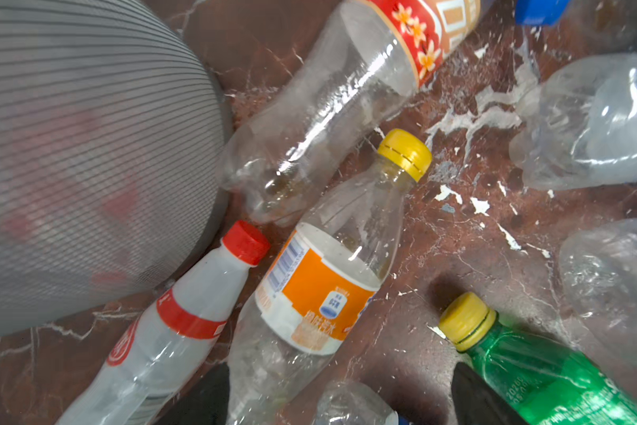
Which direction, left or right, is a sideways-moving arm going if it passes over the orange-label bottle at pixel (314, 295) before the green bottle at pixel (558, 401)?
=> Right
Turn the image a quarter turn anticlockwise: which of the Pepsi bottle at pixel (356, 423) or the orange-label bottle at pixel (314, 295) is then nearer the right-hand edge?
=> The Pepsi bottle
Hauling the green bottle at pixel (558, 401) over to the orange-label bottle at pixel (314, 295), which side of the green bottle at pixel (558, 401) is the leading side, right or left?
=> Left
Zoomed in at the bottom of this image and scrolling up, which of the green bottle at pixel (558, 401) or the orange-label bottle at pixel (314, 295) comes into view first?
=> The green bottle
